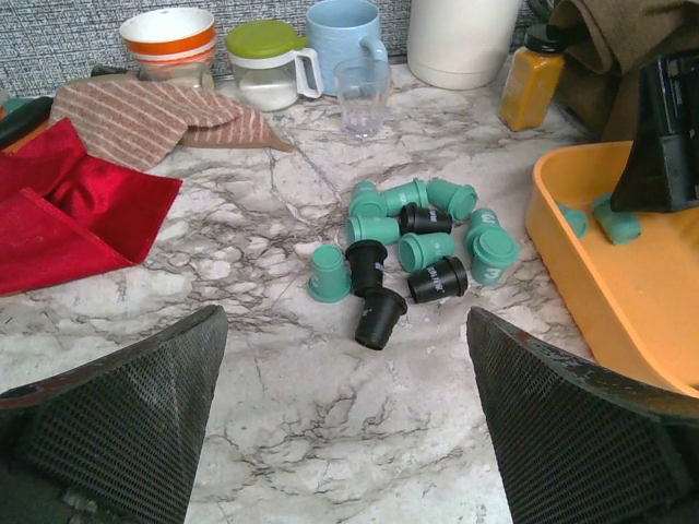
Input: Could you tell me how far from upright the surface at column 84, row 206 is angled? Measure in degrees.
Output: approximately 68°
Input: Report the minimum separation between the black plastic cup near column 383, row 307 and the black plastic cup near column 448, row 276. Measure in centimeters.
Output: approximately 1.5 centimeters
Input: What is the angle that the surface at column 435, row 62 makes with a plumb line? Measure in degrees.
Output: approximately 3°
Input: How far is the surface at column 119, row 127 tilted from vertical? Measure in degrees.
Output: approximately 41°
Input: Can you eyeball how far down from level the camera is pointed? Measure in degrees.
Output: approximately 51°
